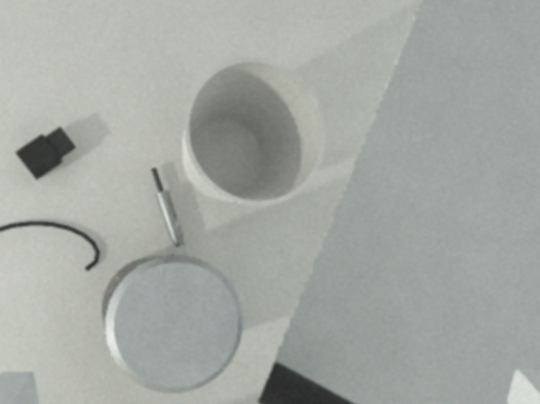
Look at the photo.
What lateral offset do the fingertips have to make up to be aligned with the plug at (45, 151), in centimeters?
left by 13.0 centimeters
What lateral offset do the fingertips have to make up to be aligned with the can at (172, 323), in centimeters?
left by 3.8 centimeters
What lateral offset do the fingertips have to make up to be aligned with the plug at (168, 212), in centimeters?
left by 5.0 centimeters
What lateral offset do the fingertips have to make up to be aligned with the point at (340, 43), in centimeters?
right by 8.1 centimeters
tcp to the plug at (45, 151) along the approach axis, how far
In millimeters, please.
257 millimeters
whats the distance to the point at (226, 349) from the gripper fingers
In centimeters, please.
17.0 centimeters
